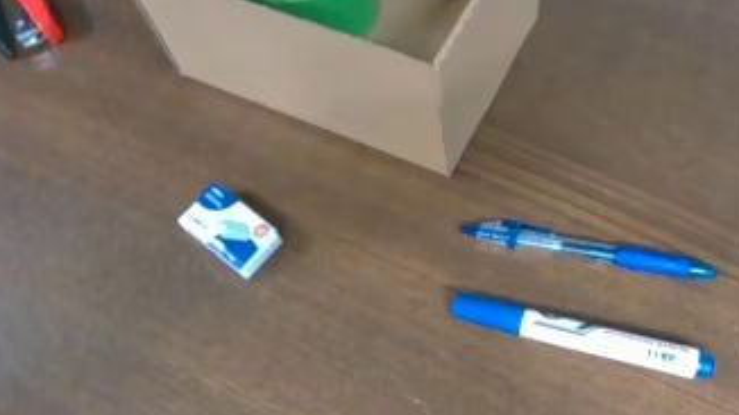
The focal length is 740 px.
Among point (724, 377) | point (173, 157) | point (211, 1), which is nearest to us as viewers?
point (724, 377)

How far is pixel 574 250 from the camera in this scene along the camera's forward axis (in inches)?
15.68

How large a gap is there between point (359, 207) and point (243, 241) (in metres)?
0.07

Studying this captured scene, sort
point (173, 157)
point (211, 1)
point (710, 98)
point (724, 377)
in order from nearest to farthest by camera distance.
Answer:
point (724, 377), point (211, 1), point (710, 98), point (173, 157)

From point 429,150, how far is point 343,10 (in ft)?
0.36

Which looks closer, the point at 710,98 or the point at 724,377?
the point at 724,377

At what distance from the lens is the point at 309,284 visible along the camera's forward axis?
422 millimetres

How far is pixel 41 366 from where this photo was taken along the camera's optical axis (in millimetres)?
424

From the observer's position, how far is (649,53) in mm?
460

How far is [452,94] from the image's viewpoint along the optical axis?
381 millimetres

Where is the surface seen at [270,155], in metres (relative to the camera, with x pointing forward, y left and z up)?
(0.467, 0.057, 0.031)

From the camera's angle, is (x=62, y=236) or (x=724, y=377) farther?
(x=62, y=236)

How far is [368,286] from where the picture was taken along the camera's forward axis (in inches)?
16.33

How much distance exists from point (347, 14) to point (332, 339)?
0.662ft

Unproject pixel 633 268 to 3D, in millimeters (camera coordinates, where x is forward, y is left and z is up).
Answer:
(388, -145, -33)

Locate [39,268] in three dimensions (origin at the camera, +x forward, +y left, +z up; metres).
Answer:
(0.454, 0.185, -0.036)

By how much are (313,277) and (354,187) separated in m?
0.06

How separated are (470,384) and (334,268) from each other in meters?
0.10

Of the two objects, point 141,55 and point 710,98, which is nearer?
point 710,98

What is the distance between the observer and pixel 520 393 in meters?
0.37

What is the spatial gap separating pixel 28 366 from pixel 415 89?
257 millimetres

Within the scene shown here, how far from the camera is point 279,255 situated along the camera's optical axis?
0.43m

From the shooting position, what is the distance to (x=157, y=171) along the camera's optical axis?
18.66 inches
